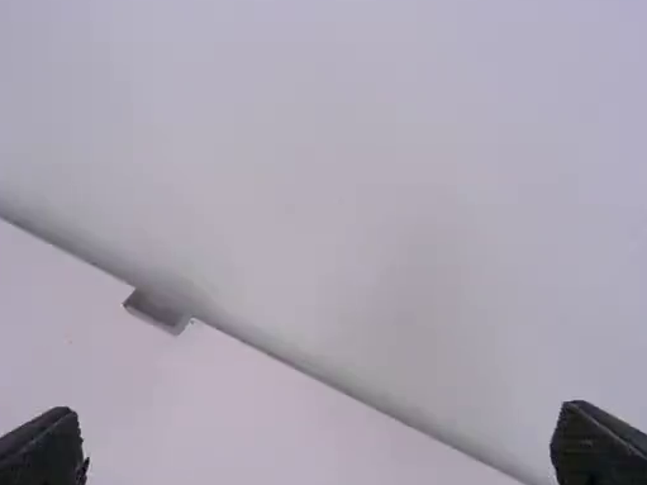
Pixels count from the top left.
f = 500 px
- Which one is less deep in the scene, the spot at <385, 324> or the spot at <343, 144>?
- the spot at <343, 144>
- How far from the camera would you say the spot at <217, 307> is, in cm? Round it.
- ~53 centimetres
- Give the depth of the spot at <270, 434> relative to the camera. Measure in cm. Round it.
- ~45 centimetres
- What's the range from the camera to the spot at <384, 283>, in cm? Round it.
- ~45 centimetres
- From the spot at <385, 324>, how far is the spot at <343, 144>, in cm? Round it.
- ~18 centimetres
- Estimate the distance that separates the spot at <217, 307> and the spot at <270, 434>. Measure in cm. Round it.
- ~15 centimetres
